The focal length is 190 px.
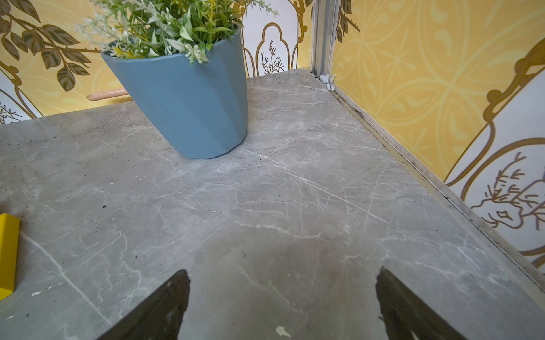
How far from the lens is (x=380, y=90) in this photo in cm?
34.9

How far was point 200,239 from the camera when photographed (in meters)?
0.190

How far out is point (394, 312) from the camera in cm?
8.0

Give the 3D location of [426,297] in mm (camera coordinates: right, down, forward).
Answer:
(115, 92, 149)

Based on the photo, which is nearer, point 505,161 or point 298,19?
point 505,161

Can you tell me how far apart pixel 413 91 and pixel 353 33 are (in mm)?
172

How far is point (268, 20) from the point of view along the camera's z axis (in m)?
0.408

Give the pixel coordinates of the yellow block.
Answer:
(6, 252)

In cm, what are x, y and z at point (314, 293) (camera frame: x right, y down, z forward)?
(2.9, 9.2, 15.4)

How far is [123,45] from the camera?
0.168 metres

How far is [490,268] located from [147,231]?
1.040ft

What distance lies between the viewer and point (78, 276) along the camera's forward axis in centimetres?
17.2

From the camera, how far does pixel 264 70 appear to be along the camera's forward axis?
1.551 ft

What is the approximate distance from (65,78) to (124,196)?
0.345m

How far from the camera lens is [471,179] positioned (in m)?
0.237

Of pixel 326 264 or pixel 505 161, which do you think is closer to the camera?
pixel 326 264

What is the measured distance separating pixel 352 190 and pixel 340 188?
1.3cm

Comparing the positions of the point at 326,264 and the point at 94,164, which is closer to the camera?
the point at 326,264
